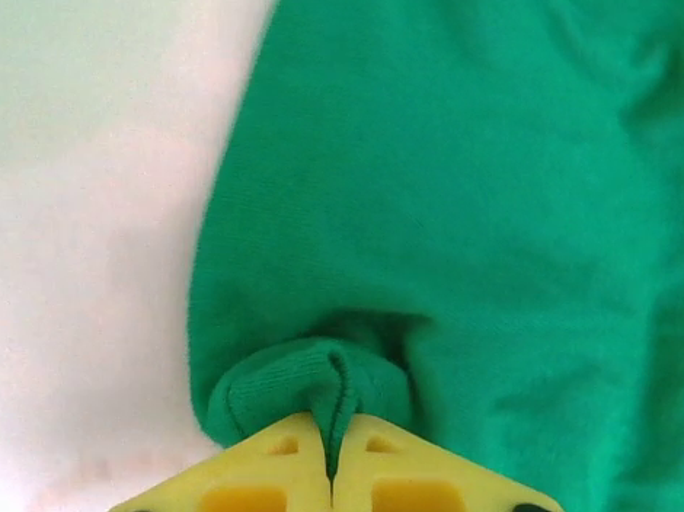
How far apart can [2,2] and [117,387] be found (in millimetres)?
74

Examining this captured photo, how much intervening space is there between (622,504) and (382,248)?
9.0 cm

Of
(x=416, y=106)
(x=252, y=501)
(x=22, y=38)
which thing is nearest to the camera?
(x=252, y=501)

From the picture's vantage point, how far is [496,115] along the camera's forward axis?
0.126 metres

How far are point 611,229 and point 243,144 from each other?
0.292ft

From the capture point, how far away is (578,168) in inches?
5.26

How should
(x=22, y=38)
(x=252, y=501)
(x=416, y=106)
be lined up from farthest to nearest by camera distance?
(x=416, y=106) > (x=22, y=38) > (x=252, y=501)

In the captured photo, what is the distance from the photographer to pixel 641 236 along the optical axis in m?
0.141

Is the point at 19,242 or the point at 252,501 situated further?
the point at 19,242

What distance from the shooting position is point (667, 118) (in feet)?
0.458

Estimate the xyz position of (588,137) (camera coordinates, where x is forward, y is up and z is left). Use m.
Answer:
(0.134, 0.028, -0.058)

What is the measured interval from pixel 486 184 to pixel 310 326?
0.050 m

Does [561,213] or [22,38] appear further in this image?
[561,213]

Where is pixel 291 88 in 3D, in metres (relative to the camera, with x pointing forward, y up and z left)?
(0.114, 0.034, 0.010)

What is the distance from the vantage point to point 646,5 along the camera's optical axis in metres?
0.137

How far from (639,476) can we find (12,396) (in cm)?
14.2

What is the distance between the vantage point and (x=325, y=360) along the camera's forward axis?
0.100 m

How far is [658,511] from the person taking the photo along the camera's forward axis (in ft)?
0.473

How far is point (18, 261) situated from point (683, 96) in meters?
0.152

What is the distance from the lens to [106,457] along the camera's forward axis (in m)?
0.105

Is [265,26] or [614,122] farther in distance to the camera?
[614,122]

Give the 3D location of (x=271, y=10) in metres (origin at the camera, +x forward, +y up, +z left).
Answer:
(0.112, 0.049, 0.014)

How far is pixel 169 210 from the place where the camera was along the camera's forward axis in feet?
0.352
